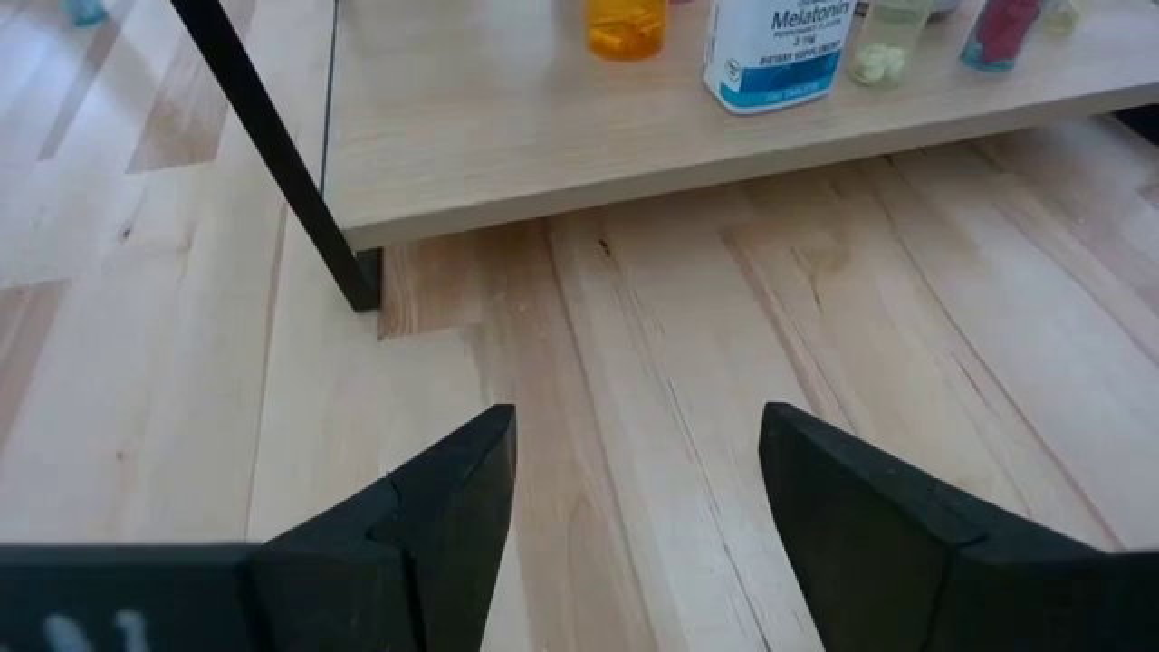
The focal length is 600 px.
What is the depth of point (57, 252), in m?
0.28
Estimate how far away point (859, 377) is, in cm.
22.3
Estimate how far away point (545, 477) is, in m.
0.20
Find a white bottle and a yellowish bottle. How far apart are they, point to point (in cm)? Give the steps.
White bottle: at (774, 44), depth ≈ 21.8 cm
Yellowish bottle: at (634, 28), depth ≈ 26.9 cm
Offset across the image ≈ 5.8 cm
Depth offset = 26.9 - 21.8 = 5.1 cm
Straight-line distance = √(offset across the image² + depth offset²) = √(5.8² + 5.1²) = 7.7 cm
